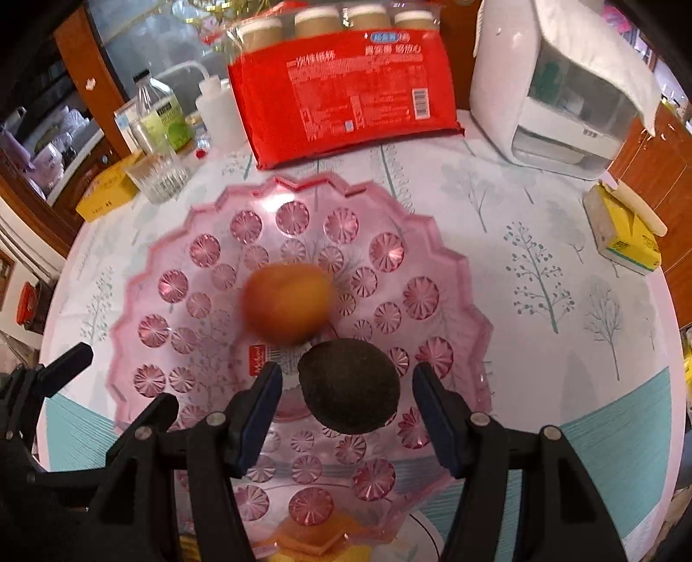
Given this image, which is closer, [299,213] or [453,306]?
[453,306]

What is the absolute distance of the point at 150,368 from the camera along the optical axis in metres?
0.165

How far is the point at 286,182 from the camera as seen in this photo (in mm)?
197

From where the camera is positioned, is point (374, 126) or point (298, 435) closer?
point (298, 435)

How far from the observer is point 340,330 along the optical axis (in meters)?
0.211

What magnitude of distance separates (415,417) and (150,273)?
0.235 metres

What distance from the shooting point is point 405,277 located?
0.605ft

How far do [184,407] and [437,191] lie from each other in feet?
1.073

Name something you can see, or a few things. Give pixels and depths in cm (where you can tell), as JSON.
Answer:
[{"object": "pink see-through plate", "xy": [172, 281]}, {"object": "dark avocado", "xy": [347, 389], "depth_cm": 13.6}, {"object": "red-orange round fruit", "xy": [288, 303], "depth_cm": 16.3}]

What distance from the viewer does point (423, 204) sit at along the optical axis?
0.263 metres

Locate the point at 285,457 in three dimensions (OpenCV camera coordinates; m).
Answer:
(-0.044, 0.114, 0.160)

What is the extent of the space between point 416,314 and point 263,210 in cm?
15.1

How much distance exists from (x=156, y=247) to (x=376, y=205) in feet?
0.627

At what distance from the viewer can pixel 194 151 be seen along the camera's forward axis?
0.361m

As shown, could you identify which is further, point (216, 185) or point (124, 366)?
point (216, 185)

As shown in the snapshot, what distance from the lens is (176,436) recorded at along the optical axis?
0.065 metres

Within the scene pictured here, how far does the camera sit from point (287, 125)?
250mm

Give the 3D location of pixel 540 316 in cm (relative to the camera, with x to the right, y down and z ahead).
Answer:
(18.4, 1.8, 20.2)
